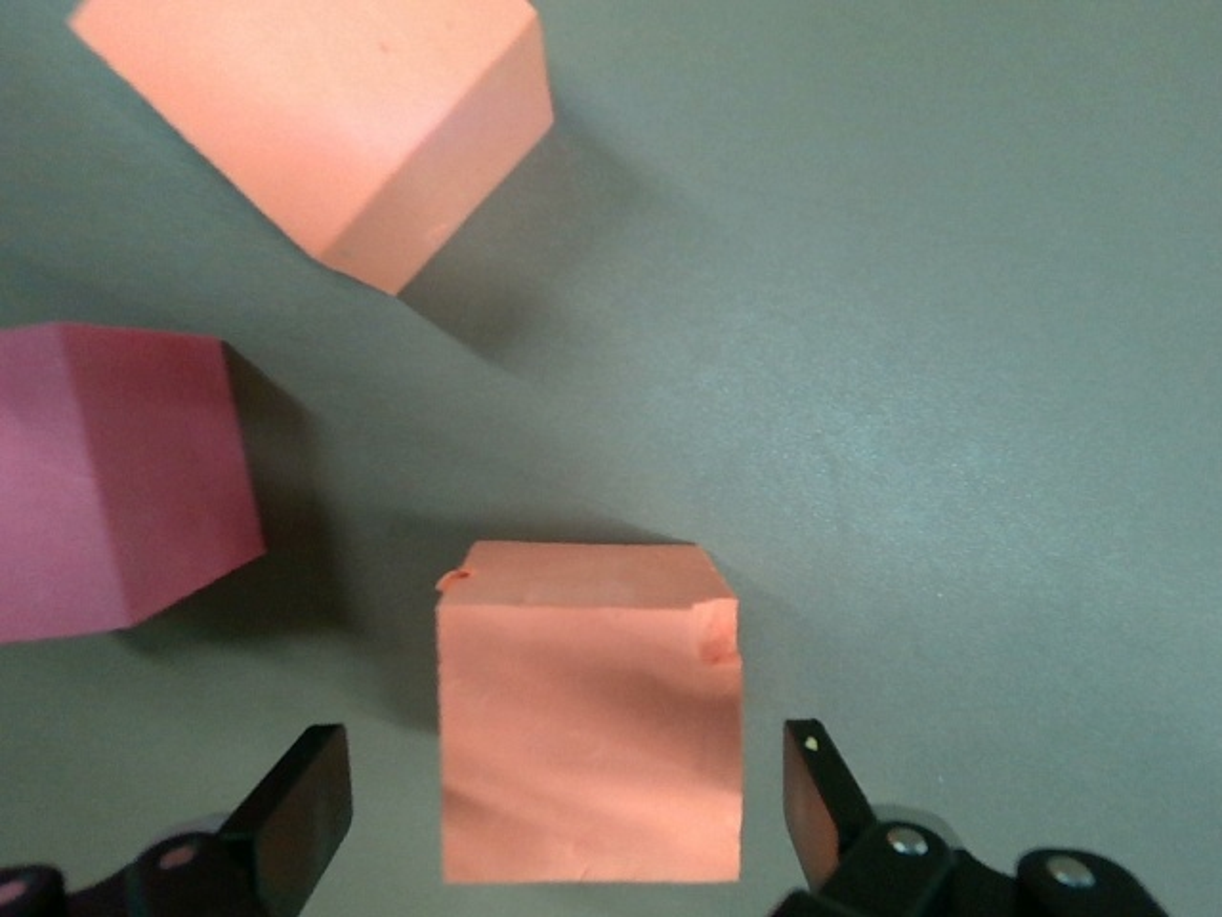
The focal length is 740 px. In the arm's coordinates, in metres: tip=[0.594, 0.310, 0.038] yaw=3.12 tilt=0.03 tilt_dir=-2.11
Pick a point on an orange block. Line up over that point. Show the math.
Orange block: pixel (589, 713)
Spot straight below the gripper: (566, 730)
Offset right in the picture ~ 0.005 m
Offset up in the picture ~ 0.009 m
Picture right, in the arm's axes = (cos(yaw), sin(yaw)) = (cos(3.12), sin(3.12)) = (-1.000, 0.022)
Picture up, in the arm's axes = (-sin(yaw), cos(yaw)) = (-0.022, -1.000)
Move = offset right * picture right + offset up * picture up = 0.005 * (-1.000, 0.022) + 0.009 * (-0.022, -1.000) = (-0.005, -0.009) m
Goal = tip + move = (0.594, 0.310) + (-0.005, -0.009) = (0.589, 0.301) m
Distance to move = sqrt((-0.005)**2 + (-0.009)**2) = 0.010 m
Lined up before the move (within 0.02 m)? 0.010 < 0.02, so yes
